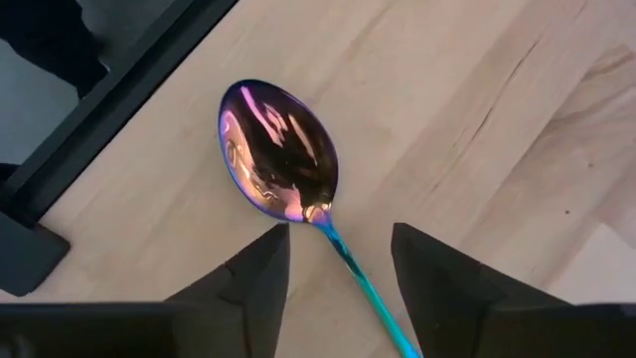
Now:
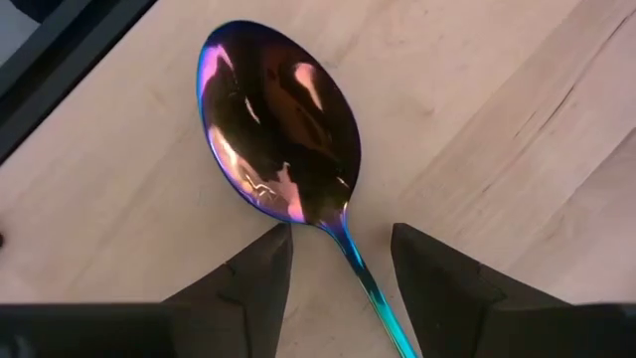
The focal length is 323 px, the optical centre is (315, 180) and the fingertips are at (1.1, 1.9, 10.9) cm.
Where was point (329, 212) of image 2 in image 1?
[318, 211]
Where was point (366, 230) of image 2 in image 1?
[348, 223]
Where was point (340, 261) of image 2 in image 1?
[329, 249]
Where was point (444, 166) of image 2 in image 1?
[402, 170]
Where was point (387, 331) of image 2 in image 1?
[367, 300]
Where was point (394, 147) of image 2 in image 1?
[363, 159]
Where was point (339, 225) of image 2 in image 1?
[326, 221]
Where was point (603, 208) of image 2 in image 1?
[522, 196]
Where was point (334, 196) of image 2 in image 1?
[321, 199]
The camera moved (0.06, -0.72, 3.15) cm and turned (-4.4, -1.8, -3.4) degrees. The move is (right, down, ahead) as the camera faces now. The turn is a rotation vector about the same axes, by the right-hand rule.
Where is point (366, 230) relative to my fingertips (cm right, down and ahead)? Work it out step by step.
Match in image 1: (348, 223)
Lens distortion: small
Corrected for the turn = (348, 223) rotated by (4.4, 1.8, 3.4) degrees = (356, 200)
Parallax in y = 200 - 230 = -30 px
Pixels from centre = 200 - 180 = 20 px
Depth = (focal length · move down - pixels from centre · move ahead) / parallax = (323 · (-0.72) - 20 · 3.15) / (-30) = (-232.56 - 63) / (-30) = -295.56 / (-30) = 9.9 cm
Right of the camera = (x - centre x) · depth / focal length = (366 - 315) · 9.9 / 323 = 1.6 cm
Down from the camera = (y - centre y) · depth / focal length = (230 - 180) · 9.9 / 323 = 1.5 cm
From the fingertips = (right, down, depth) - fingertips = (1.6, 1.5, 9.9) - (1.1, 1.9, 10.9) = (0.5, -0.4, -1.0) cm
Between the fingers? yes
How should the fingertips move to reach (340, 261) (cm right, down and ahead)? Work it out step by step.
Match in image 1: (329, 249)
Lens distortion: small
Corrected for the turn = (329, 249) rotated by (4.4, 1.8, 3.4) degrees = (336, 225)
Parallax in y = 225 - 261 = -36 px
Pixels from centre = 225 - 180 = 45 px
Depth = (focal length · move down - pixels from centre · move ahead) / parallax = (323 · (-0.72) - 45 · 3.15) / (-36) = (-232.56 - 141.75) / (-36) = -374.31 / (-36) = 10.4 cm
Right of the camera = (x - centre x) · depth / focal length = (340 - 315) · 10.4 / 323 = 0.8 cm
Down from the camera = (y - centre y) · depth / focal length = (261 - 180) · 10.4 / 323 = 2.6 cm
From the fingertips = (right, down, depth) - fingertips = (0.8, 2.6, 10.4) - (1.1, 1.9, 10.9) = (-0.3, 0.7, -0.5) cm
Between the fingers? yes
